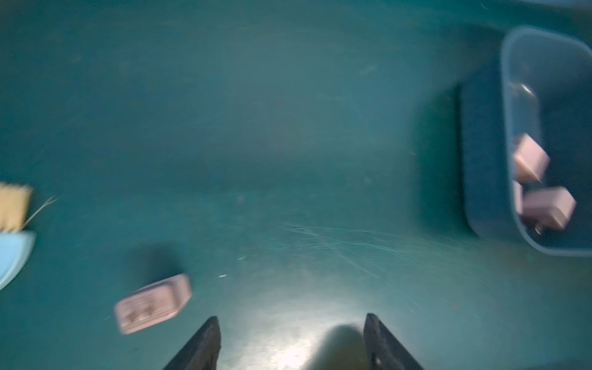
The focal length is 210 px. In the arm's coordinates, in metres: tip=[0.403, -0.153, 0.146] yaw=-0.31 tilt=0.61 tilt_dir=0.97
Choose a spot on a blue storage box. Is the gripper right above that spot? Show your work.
Blue storage box: pixel (529, 93)
Where the gripper would land: (269, 261)
Gap right in the image: about 0.374 m
Gap up in the image: about 0.211 m
Image right, in the arm's axes = (cos(yaw), sin(yaw)) = (cos(-0.31), sin(-0.31)) = (0.952, -0.305)
Image up, in the arm's axes = (-sin(yaw), cos(yaw)) = (0.305, 0.952)
Move = gap right * image right + gap up * image up = 0.374 * (0.952, -0.305) + 0.211 * (0.305, 0.952) = (0.420, 0.087) m
Target = tip + move = (0.403, -0.153) + (0.420, 0.087) = (0.823, -0.066) m
Distance to move = sqrt(0.420^2 + 0.087^2) = 0.429 m
Lined up (within 0.02 m)? 0.429 >= 0.02, so no
